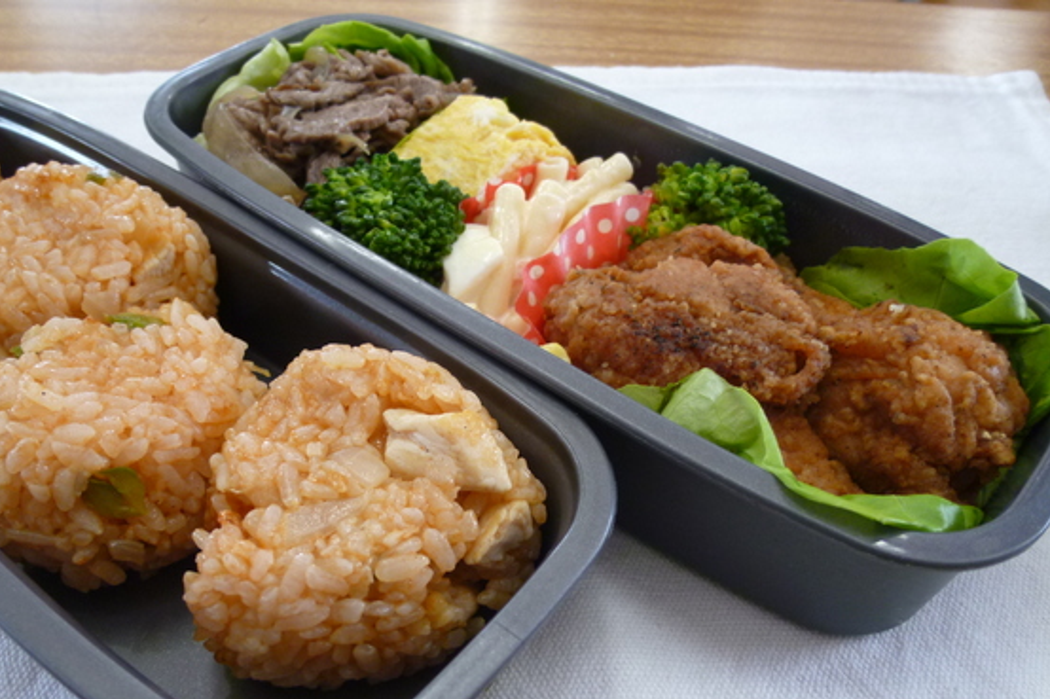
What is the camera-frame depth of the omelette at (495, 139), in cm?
22.2
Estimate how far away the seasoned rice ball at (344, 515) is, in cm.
14.3
